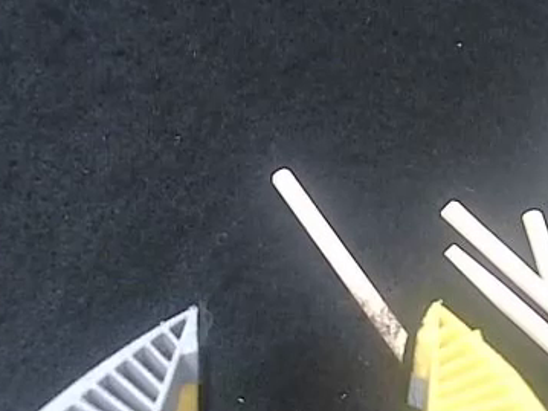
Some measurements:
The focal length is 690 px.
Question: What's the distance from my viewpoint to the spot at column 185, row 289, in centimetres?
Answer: 17.4

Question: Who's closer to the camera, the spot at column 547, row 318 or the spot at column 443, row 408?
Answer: spot at column 443, row 408

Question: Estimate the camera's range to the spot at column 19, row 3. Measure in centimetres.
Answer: 19.7

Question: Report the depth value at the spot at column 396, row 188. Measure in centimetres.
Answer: 19.7

